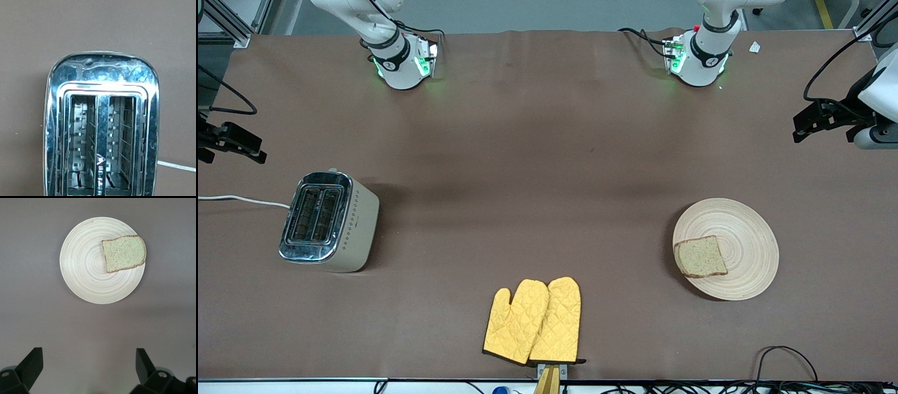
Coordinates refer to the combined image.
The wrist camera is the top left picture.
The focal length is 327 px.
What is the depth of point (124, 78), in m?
0.424
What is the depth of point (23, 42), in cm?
59.3
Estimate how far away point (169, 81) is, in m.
0.611
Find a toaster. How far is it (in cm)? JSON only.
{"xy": [102, 152], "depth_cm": 44.2}
